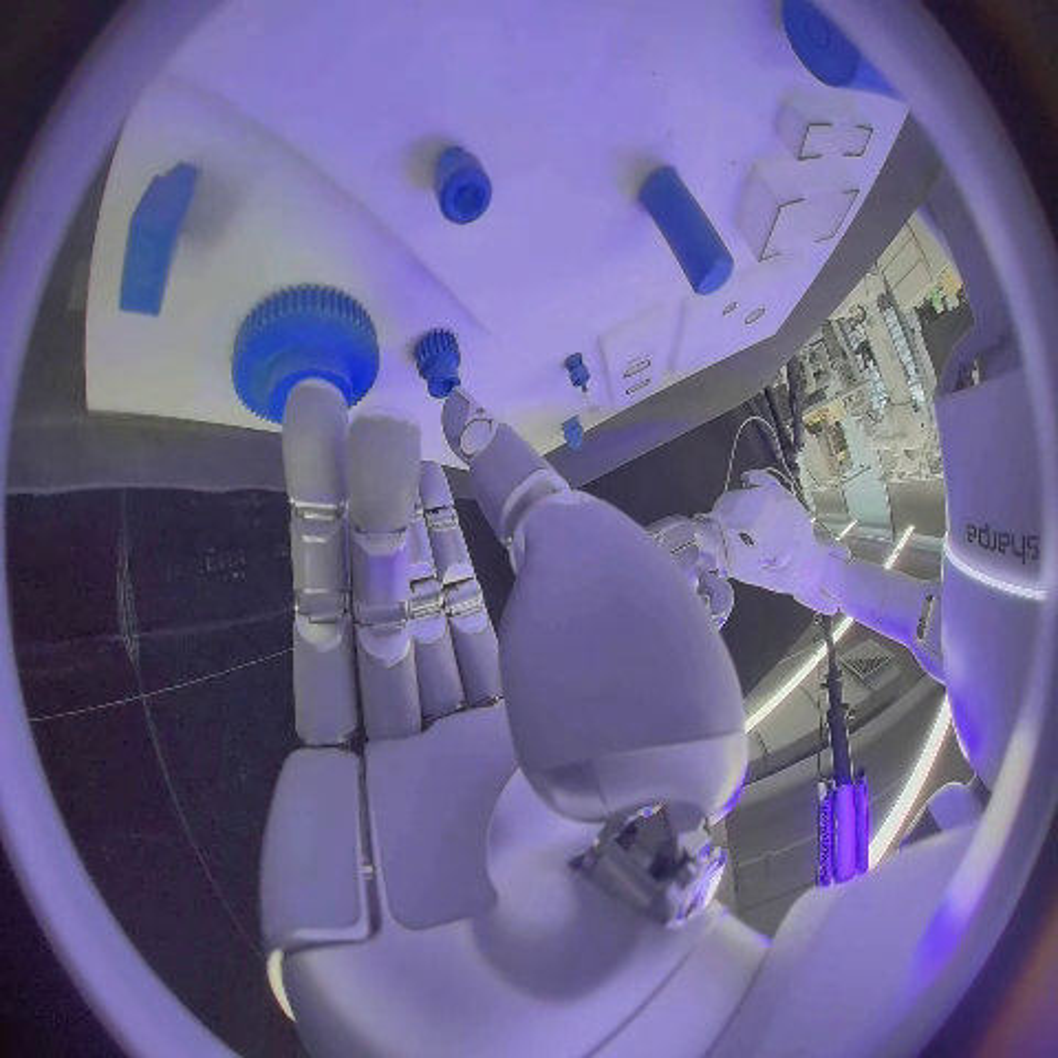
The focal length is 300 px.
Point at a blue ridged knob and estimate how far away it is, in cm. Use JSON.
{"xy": [439, 358], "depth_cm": 12.5}
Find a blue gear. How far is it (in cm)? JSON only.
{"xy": [296, 336], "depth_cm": 7.8}
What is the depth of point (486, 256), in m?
0.09
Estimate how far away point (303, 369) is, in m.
0.09
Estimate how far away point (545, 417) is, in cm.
27.4
